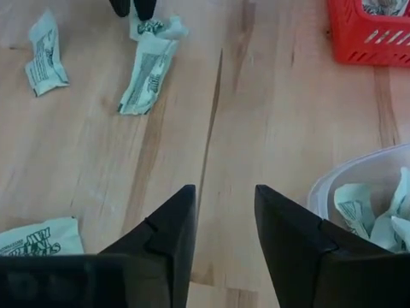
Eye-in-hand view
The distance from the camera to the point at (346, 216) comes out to 16.3 cm.
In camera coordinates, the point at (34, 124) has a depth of 19.3 cm.
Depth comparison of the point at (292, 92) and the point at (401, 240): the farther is the point at (292, 92).
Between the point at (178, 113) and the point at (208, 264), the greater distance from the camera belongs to the point at (178, 113).
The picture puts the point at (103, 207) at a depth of 17.6 cm.
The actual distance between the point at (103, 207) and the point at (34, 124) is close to 7.9 cm.
